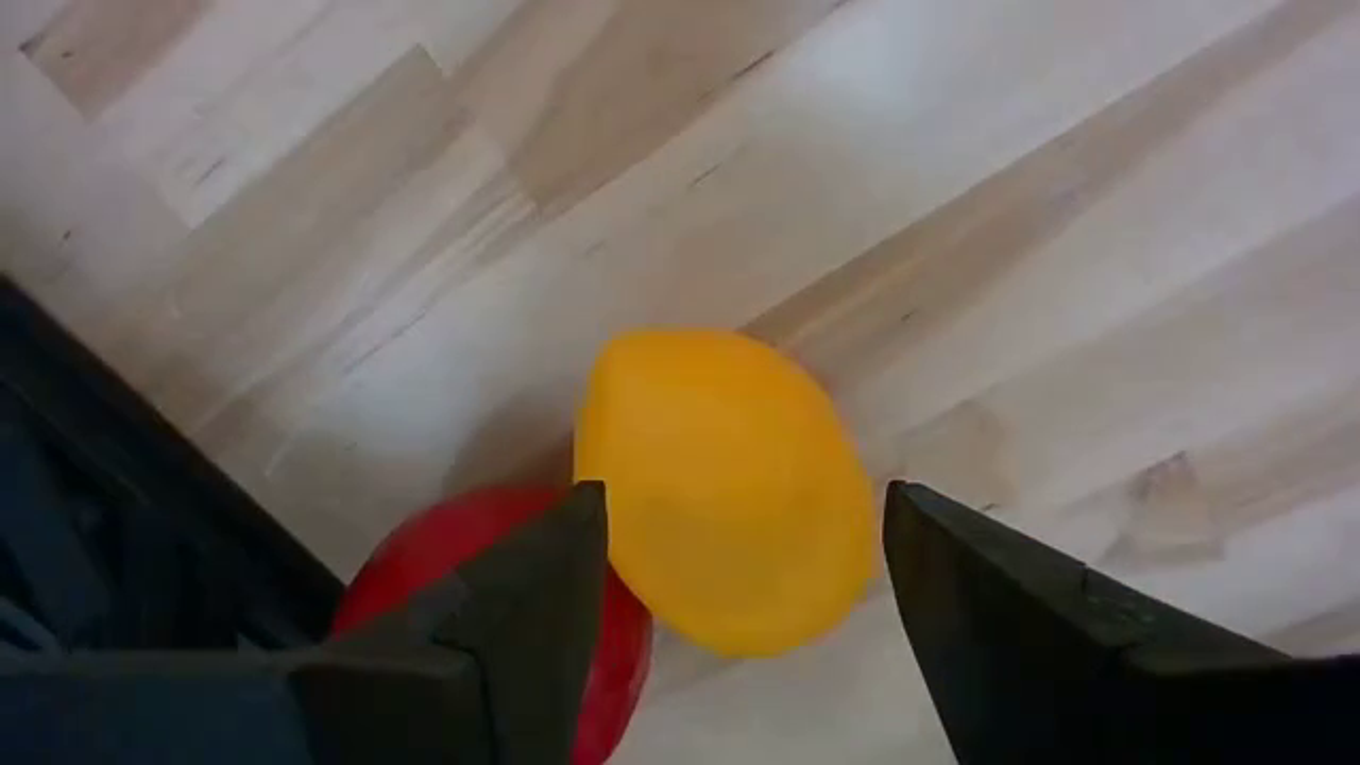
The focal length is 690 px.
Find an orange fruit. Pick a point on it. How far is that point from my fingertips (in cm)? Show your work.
Where the fingertips would meet: pixel (749, 509), depth ≈ 11.0 cm
Orange fruit: pixel (715, 447), depth ≈ 12.2 cm
Ahead = object depth − fingertip depth = 12.2 − 11.0 = 1.2 cm
Right of the fingertips ≈ -0.5 cm
Down from the fingertips ≈ -0.9 cm
Distance = √(ahead² + right² + down²) = √(1.2² + (-0.5)² + (-0.9)²) = 1.6 cm
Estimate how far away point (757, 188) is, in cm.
14.7
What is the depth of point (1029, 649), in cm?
6.8
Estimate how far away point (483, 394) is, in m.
0.169
